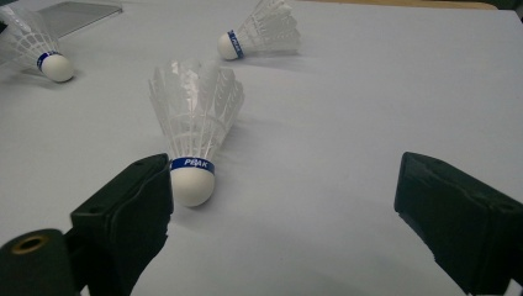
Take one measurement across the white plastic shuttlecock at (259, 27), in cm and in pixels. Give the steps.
Physical size ≈ 6.6 cm
Endpoints: (228, 32), (295, 23)
Apparent size = √((295 − 228)² + (32 − 23)²) = 68 px
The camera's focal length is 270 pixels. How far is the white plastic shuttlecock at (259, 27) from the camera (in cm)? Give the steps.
Depth = focal length × physical size / apparent size = 270 × 6.6 / 68 = 26.2 cm
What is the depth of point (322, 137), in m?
0.190
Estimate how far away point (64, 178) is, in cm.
17.8
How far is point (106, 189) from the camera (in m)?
0.066
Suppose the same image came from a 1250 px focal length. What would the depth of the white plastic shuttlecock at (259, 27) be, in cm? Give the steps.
Depth = focal length × physical size / apparent size = 1250 × 6.6 / 68 = 121.3 cm
